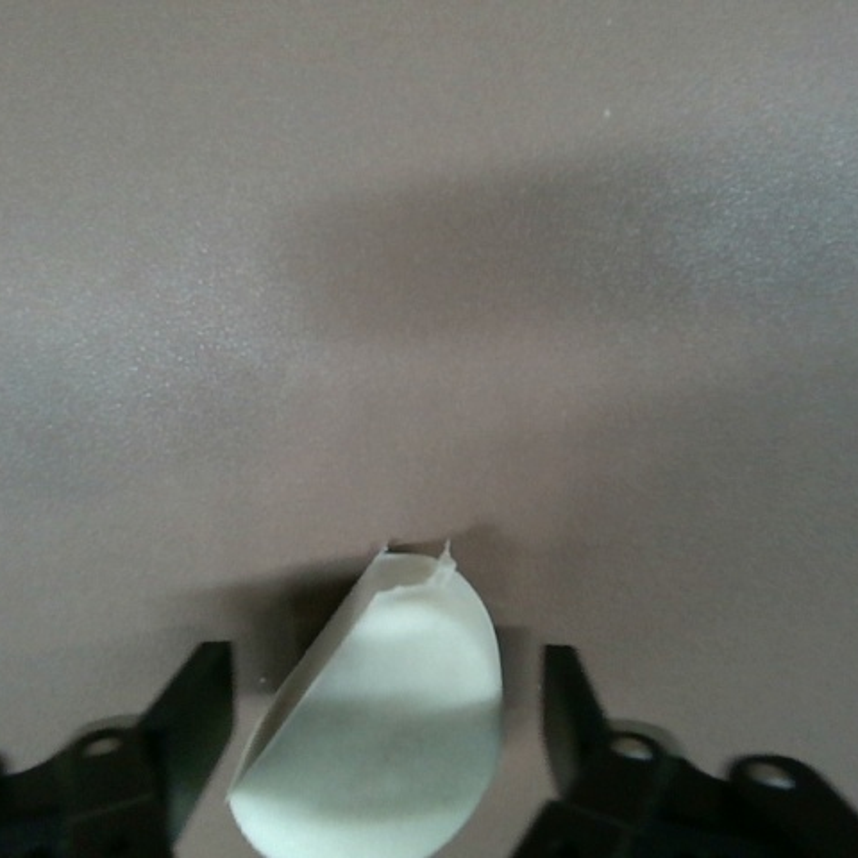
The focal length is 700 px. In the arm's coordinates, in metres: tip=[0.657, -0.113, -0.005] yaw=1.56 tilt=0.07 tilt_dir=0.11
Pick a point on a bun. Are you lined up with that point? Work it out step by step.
Bun: pixel (379, 717)
Spot straight below the gripper: (385, 698)
Gap right in the picture ≈ 0.001 m
Gap up in the picture ≈ 0.012 m, ignoring height (the point only appears below the landing spot because of the viewpoint)
Picture right, in the arm's axes = (cos(yaw), sin(yaw)) = (cos(1.56), sin(1.56)) = (0.011, 1.000)
Picture up, in the arm's axes = (-sin(yaw), cos(yaw)) = (-1.000, 0.011)
Move = gap right × picture right + gap up × picture up = 0.001 × (0.011, 1.000) + 0.012 × (-1.000, 0.011) = (-0.012, 0.001) m
Target = tip + move = (0.657, -0.113) + (-0.012, 0.001) = (0.645, -0.112) m
Length of the move = √((-0.012)² + 0.001²) = 0.012 m
Lined up (within 0.02 m)? 0.012 < 0.02, so yes
